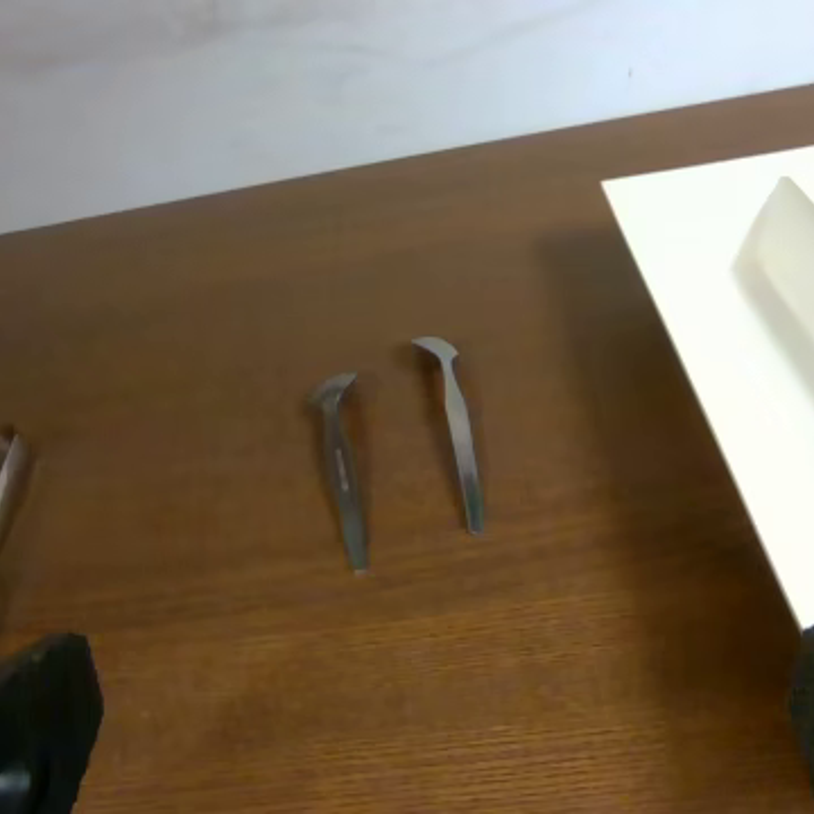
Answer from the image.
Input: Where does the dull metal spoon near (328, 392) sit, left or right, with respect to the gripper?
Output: left
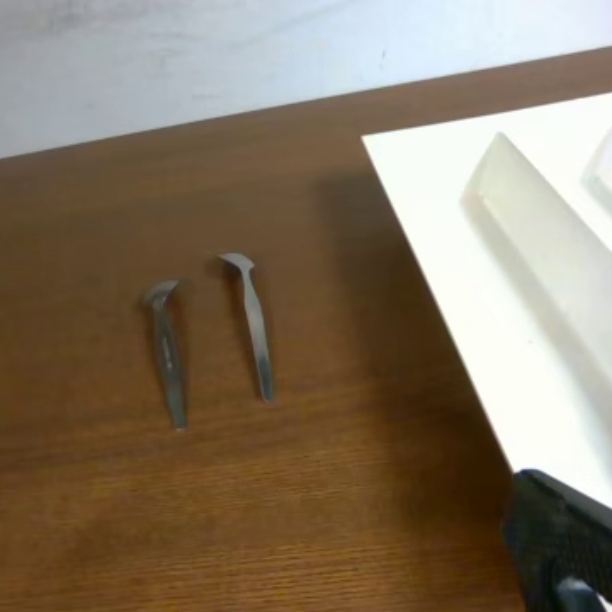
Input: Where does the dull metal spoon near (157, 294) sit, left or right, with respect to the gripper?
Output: left
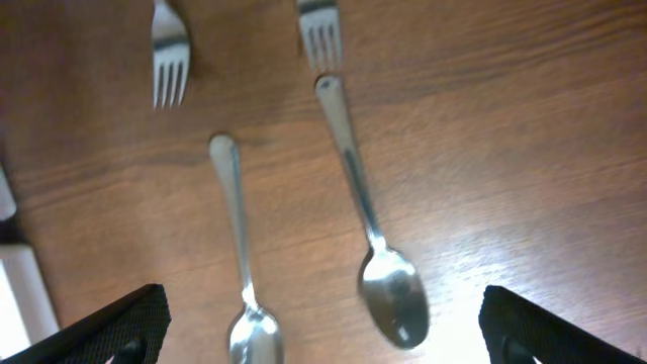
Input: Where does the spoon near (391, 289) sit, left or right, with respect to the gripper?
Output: right
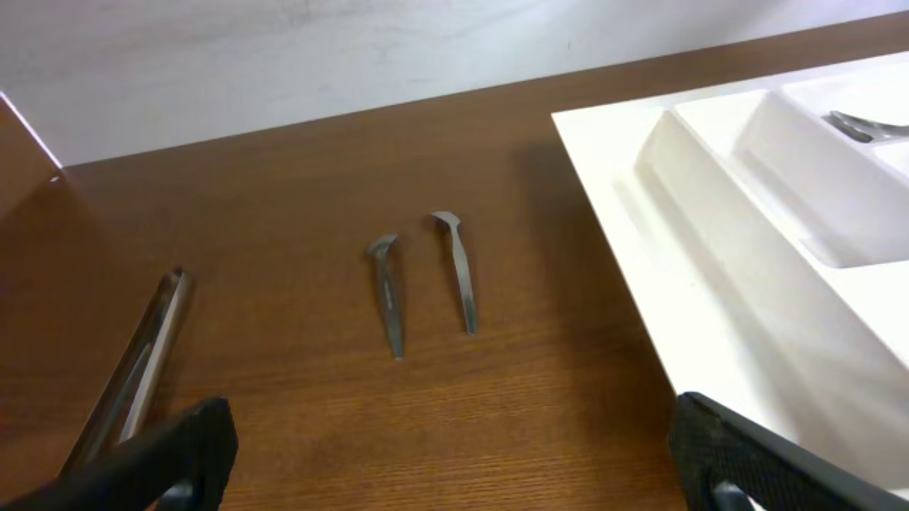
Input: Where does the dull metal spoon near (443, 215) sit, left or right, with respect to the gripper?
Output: left
